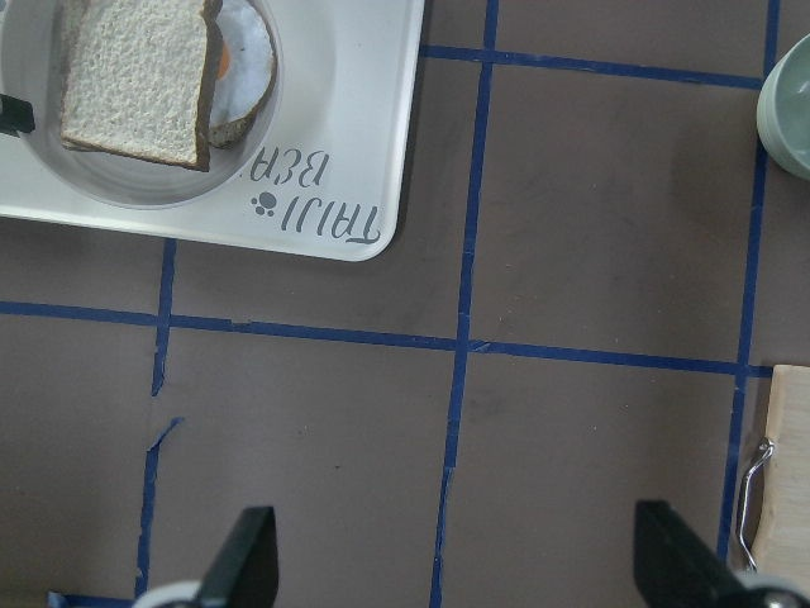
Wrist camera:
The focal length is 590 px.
| lateral correction for the plate at (124,183) | left |
| the plate at (124,183) z distance from camera | 46.8 centimetres |
